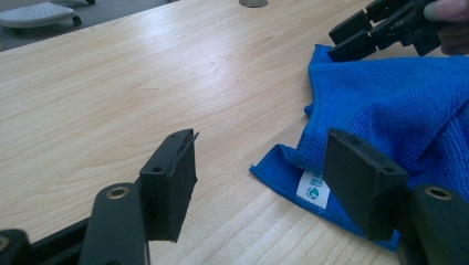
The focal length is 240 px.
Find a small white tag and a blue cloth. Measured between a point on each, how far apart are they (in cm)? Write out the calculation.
Small white tag: pixel (313, 190), depth ≈ 16.2 cm
Blue cloth: pixel (395, 101), depth ≈ 14.8 cm
Difference across the image ≈ 7.5 cm
Depth difference = 16.2 - 14.8 = 1.4 cm
Distance = √(difference across the image² + depth difference²) = √(7.5² + 1.4²) = 7.6 cm
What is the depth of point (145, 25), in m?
0.338
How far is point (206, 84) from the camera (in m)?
0.252
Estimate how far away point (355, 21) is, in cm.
26.0
